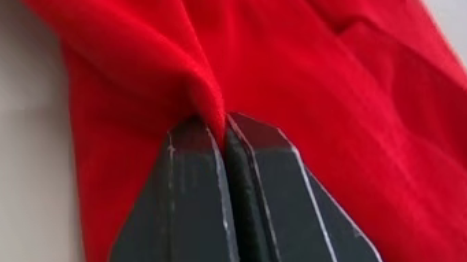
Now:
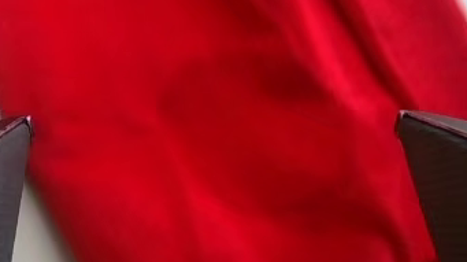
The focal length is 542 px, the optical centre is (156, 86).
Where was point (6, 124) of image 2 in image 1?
on the gripper
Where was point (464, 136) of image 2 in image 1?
on the gripper
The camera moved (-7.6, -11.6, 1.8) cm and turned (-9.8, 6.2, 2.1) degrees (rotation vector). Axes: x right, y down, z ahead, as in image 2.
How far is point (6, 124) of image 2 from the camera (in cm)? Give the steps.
Same point in image 1: it moves with the camera, so can't triangulate
Estimated depth ≈ 8.7 cm
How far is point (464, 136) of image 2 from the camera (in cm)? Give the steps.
Same point in image 1: it moves with the camera, so can't triangulate
Estimated depth ≈ 7.9 cm
